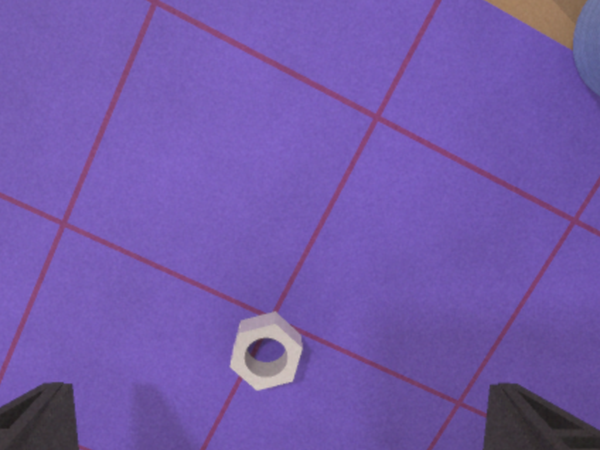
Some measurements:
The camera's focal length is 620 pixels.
Q: How far apart are the spot at column 477, row 75 and the nut at column 266, row 370 in real space, point to point? Give it in centimeters. Just the number.
A: 8.8
Q: Checking: how far is the spot at column 534, row 162 from the spot at column 54, row 180? Give it in centimeters. Just the number.
A: 11.5
Q: Tell me the distance from the camera to the spot at column 375, row 443. Give it in centimeters. Just the number.
A: 16.6
Q: I want to know how far the spot at column 309, row 29 is from the spot at column 119, row 254. Give it in centimeters. Just the number.
A: 7.0
Q: Need depth of the nut at column 266, row 370 from the camera. Give it in centimeters. Just the number.
A: 15.5
Q: Please estimate how far the spot at column 483, row 119 lies from the spot at column 375, row 443. Give it in centimeters. Just the number.
A: 9.0
Q: How far does the camera sit from the spot at column 483, row 119? Give it in centimeters. Just the number.
A: 14.7
Q: In this picture, how far from the camera is the spot at column 477, row 75? Give it in centimeters. Just the number.
A: 14.5
